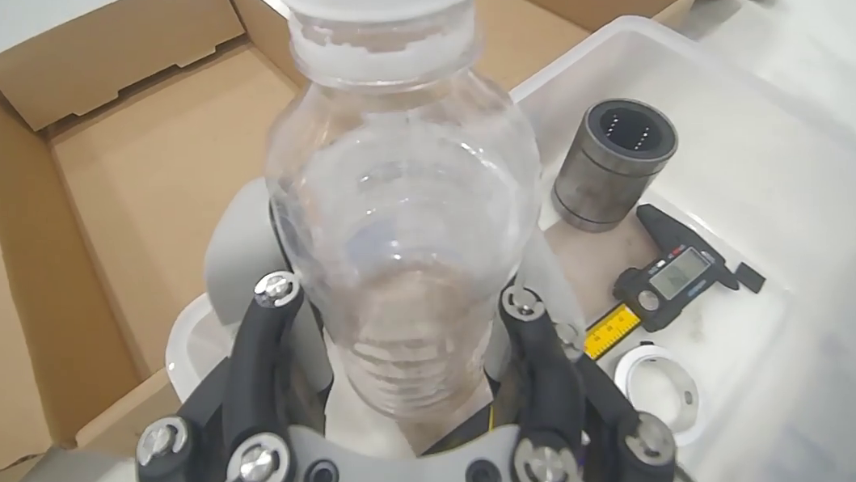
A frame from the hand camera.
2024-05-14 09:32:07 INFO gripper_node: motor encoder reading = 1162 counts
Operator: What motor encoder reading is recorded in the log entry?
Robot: 1162 counts
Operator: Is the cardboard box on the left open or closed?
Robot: The cardboard box is open.
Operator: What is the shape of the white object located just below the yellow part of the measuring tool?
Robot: It is shaped like a ring.
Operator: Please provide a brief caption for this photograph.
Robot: Robotic gripper holding a clear plastic bottle
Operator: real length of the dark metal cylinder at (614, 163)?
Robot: around 8.5cm
